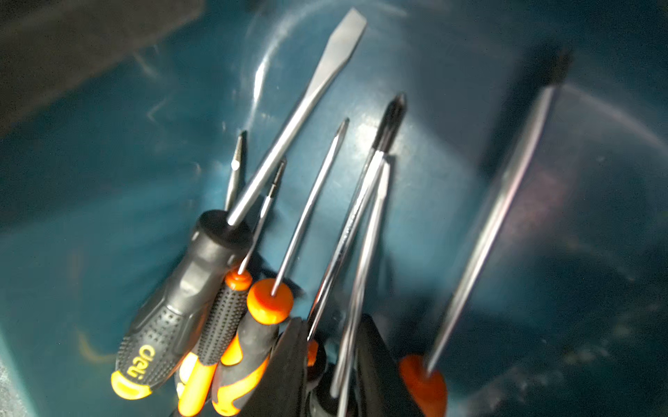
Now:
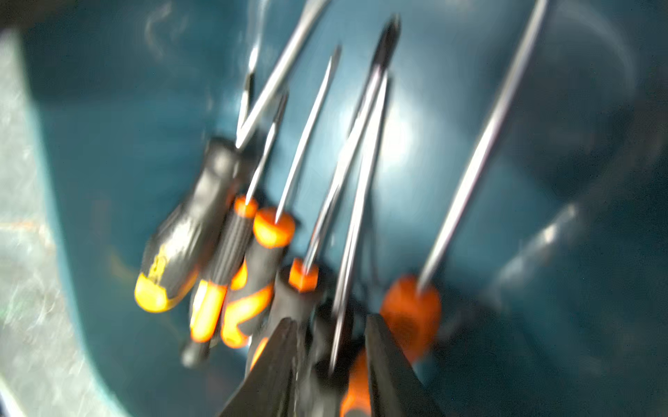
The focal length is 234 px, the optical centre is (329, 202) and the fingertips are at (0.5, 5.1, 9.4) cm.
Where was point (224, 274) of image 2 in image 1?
[215, 352]
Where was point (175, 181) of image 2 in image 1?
[157, 256]
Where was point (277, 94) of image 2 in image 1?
[275, 166]
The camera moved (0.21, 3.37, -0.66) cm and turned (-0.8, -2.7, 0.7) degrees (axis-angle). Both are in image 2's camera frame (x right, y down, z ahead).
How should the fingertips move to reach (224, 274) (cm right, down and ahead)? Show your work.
Match in image 1: (215, 352)
Lens distortion: small
With the camera's turn undone = (215, 352) rotated by (0.8, 2.7, -0.7) degrees = (231, 346)
Disparity in y = 346 - 274 = 72 px
Pixels from centre = 346 - 202 = 144 px
Depth = (focal length * move down - pixels from centre * move ahead) / disparity = (234 * 3.37 - 144 * (-0.66)) / 72 = (788.58 - (-95.04)) / 72 = 883.62 / 72 = 12.3 cm
Right of the camera ≈ -5.5 cm
Down from the camera ≈ 3.6 cm
From the fingertips = (right, down, depth) - fingertips = (-5.5, 3.6, 12.3) - (0.5, 5.1, 9.4) = (-6.0, -1.5, 2.9) cm
Between the fingers? no
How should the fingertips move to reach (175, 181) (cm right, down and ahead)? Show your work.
Match in image 1: (157, 256)
Lens distortion: small
With the camera's turn undone = (157, 256) rotated by (0.8, 2.7, -0.7) degrees = (175, 253)
Disparity in y = 253 - 181 = 72 px
Pixels from centre = 253 - 202 = 51 px
Depth = (focal length * move down - pixels from centre * move ahead) / disparity = (234 * 3.37 - 51 * (-0.66)) / 72 = (788.58 - (-33.66)) / 72 = 822.24 / 72 = 11.4 cm
Right of the camera = (x - centre x) * depth / focal length = (175 - 329) * 11.4 / 234 = -7.5 cm
Down from the camera = (y - centre y) * depth / focal length = (181 - 202) * 11.4 / 234 = -1.0 cm
From the fingertips = (right, down, depth) - fingertips = (-7.5, -1.0, 11.4) - (0.5, 5.1, 9.4) = (-8.0, -6.1, 2.0) cm
Between the fingers? no
